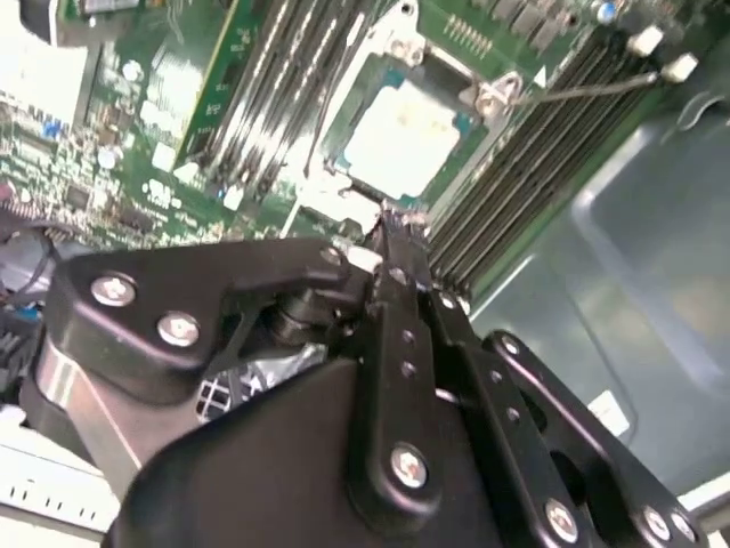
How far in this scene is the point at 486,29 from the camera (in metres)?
0.188

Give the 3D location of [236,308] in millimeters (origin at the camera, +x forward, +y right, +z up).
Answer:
(90, -25, -7)

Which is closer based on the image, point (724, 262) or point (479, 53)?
point (724, 262)

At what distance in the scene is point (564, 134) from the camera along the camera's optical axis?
0.211 m

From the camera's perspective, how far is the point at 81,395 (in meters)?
0.068

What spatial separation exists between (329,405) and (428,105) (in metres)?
0.163

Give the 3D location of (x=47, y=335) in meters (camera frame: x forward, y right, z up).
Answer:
(0.069, -0.048, -0.010)

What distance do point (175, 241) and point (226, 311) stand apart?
7.28 inches

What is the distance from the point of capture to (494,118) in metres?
0.207

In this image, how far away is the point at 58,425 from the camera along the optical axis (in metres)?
0.076

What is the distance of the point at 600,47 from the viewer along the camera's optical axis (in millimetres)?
189

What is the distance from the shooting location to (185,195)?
0.775 ft

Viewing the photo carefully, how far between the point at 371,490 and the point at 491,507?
0.025m

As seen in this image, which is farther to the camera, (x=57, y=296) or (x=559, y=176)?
(x=559, y=176)

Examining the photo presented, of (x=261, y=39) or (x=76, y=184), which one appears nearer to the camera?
(x=261, y=39)

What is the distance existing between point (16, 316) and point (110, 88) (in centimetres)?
12.4

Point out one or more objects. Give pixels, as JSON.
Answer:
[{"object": "thin wire locking lever", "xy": [598, 90]}]

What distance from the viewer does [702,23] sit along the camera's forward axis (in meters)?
0.185
